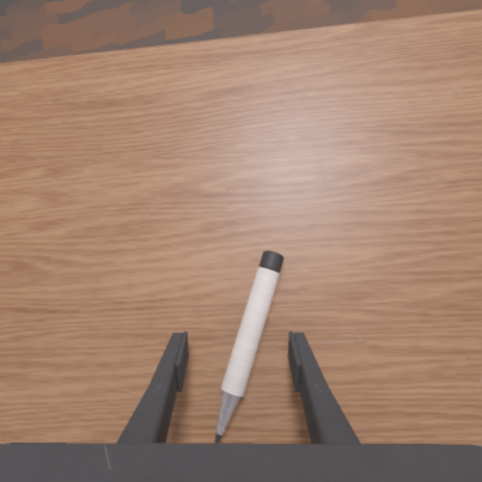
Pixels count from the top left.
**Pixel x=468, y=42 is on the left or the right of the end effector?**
Right.

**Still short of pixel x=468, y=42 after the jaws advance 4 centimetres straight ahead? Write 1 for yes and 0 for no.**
1

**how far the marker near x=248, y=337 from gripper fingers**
0.8 centimetres.

